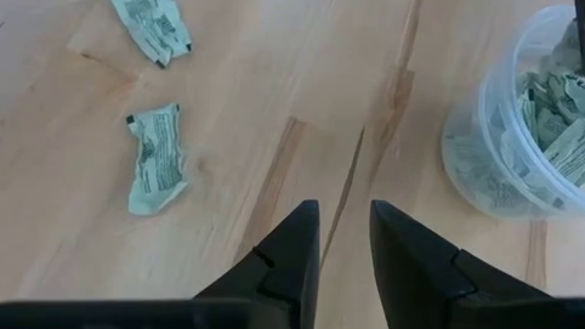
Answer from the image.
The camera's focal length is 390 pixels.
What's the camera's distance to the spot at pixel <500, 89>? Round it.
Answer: 16 centimeters
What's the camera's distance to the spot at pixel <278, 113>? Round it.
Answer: 23 centimeters
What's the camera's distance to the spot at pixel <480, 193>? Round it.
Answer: 21 centimeters
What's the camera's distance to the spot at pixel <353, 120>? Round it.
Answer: 24 centimeters
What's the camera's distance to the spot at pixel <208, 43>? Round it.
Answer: 24 centimeters
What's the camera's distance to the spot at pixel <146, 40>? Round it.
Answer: 23 centimeters
